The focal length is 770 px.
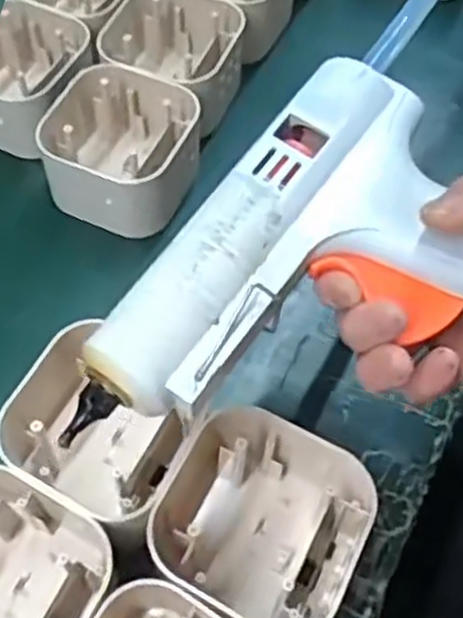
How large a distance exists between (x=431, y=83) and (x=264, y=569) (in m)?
0.366

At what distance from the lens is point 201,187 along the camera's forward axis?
0.547m

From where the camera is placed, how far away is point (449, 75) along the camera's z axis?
0.569 metres

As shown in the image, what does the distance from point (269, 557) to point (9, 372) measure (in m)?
0.180

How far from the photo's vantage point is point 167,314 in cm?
27.5

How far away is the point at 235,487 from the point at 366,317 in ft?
0.573

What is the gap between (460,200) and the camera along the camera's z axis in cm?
28.0

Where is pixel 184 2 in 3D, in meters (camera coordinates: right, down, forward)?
(-0.034, -0.224, 0.544)

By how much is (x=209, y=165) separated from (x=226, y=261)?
11.38 inches

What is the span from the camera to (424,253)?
0.292 m

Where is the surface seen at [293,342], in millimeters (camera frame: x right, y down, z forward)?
(36, 19, 461)

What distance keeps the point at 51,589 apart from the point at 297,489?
0.440ft

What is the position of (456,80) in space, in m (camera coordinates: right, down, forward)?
(0.166, -0.170, 0.567)

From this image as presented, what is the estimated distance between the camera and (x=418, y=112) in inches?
12.46

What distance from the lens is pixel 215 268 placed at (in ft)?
0.921

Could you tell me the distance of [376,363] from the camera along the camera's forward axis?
0.280 metres

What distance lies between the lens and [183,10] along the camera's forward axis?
0.545 metres

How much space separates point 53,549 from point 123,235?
0.197m
